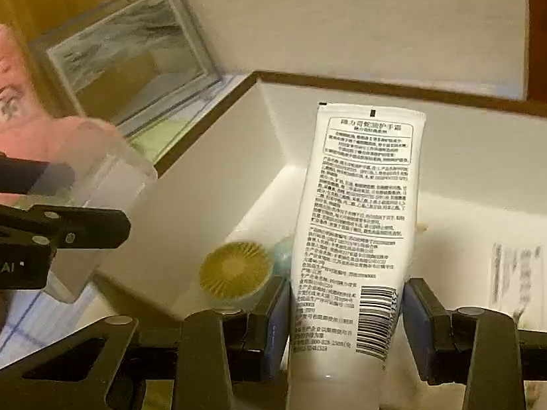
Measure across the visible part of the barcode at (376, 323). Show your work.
Real size ~ 2.1 cm
Opposite edges: (373, 356), (380, 286)
Apparent size = sqrt((380 - 373)**2 + (356 - 286)**2) = 70 px
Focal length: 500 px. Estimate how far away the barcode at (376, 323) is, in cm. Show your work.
Distance from the camera = focal length * real size / apparent size = 500 * 2.1 / 70 = 15.0 cm
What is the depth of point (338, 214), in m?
0.157
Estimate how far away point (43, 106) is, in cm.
48.7
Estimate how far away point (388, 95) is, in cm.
40.0
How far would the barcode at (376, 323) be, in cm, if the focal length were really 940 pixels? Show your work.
Distance from the camera = focal length * real size / apparent size = 940 * 2.1 / 70 = 28.2 cm
